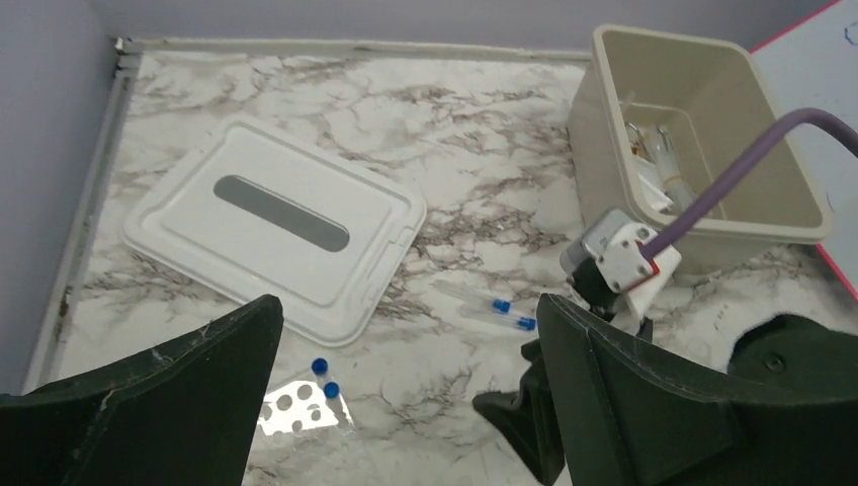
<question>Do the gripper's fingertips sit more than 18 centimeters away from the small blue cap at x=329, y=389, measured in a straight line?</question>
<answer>yes</answer>
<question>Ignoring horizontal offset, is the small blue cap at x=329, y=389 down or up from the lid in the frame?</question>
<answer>down</answer>
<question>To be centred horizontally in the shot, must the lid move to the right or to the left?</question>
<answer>right</answer>
